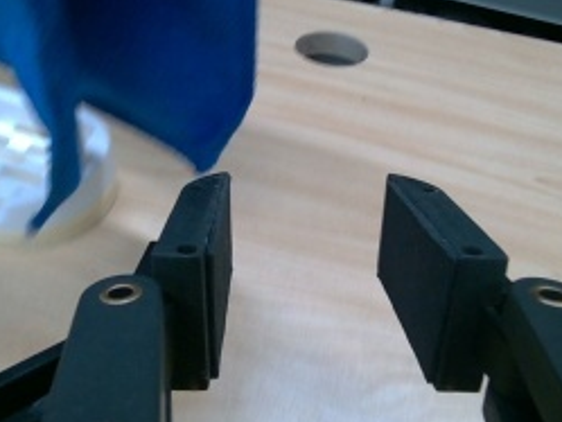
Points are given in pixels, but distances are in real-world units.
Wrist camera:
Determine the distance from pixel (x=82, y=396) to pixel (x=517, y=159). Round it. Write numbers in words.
twenty-six centimetres
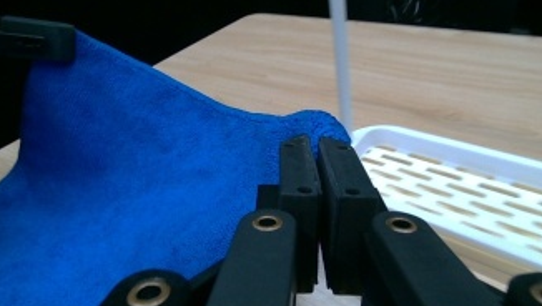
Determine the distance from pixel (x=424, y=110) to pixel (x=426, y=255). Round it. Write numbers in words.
twenty-seven centimetres
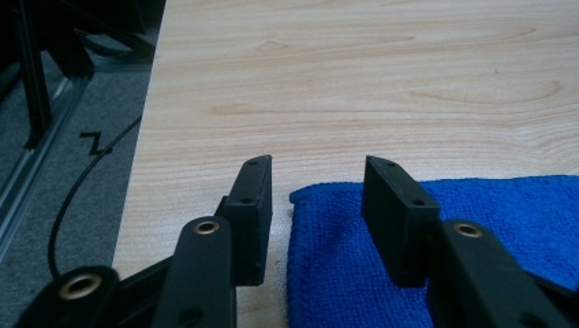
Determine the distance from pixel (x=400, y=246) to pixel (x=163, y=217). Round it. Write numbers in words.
ten centimetres
